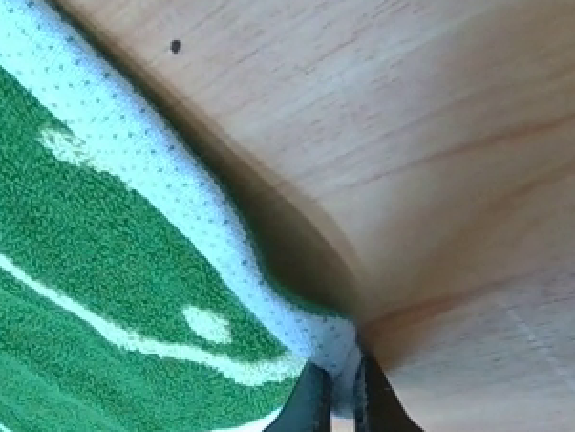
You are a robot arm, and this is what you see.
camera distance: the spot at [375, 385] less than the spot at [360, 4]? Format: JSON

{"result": false}

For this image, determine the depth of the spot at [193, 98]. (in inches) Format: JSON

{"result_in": 4}

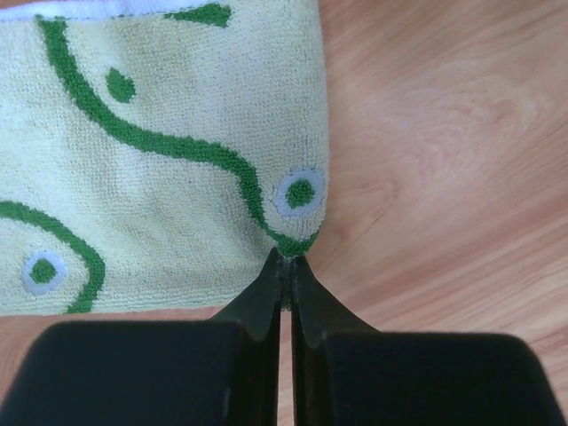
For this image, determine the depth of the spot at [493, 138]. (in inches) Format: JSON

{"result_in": 5}

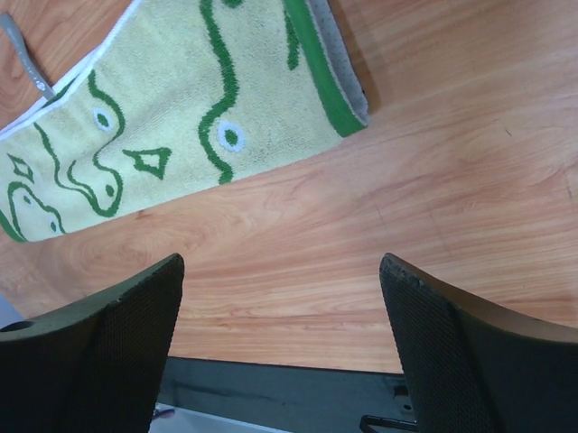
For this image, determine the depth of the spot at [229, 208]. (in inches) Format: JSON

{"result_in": 11}

